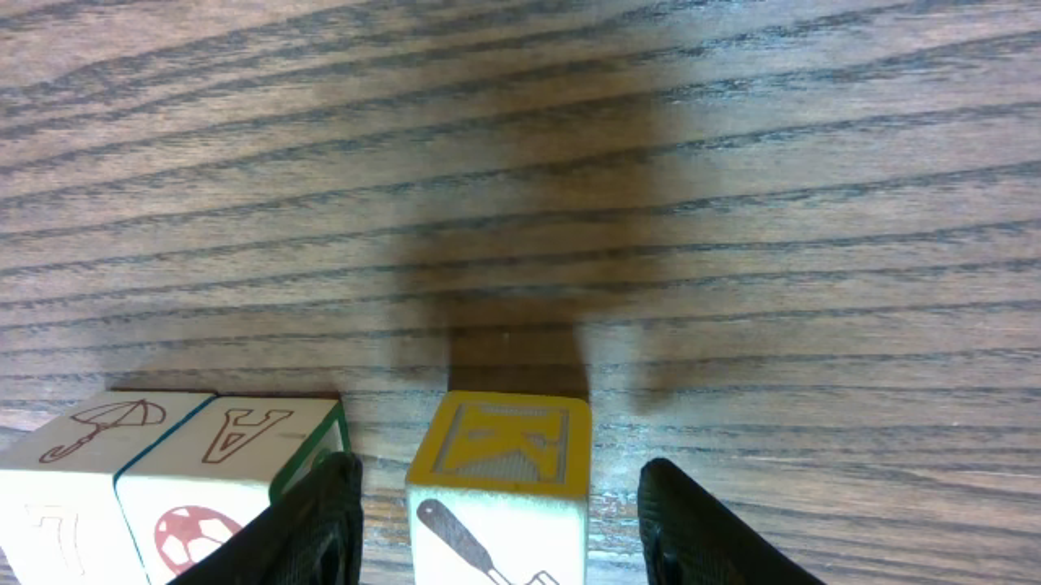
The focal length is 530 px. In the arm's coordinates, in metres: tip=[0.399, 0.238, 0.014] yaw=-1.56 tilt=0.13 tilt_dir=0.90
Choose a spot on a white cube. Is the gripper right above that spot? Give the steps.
White cube: at (67, 541)
Going straight down, the gripper lands at: (514, 483)
Error right in the picture ≈ -0.086 m
Error up in the picture ≈ -0.015 m
Picture right, in the arm's axes = (cos(yaw), sin(yaw)) = (cos(-1.56), sin(-1.56)) = (0.011, -1.000)
Picture up, in the arm's axes = (-sin(yaw), cos(yaw)) = (1.000, 0.011)
Move = error right × picture right + error up × picture up = -0.086 × (0.011, -1.000) + (-0.015) × (1.000, 0.011) = (-0.016, 0.086) m
Target = tip + move = (0.399, 0.238) + (-0.016, 0.086) = (0.383, 0.324) m
Length of the move = √((-0.016)² + 0.086²) = 0.087 m
Lined up (within 0.02 m)? 0.087 ≥ 0.02, so no
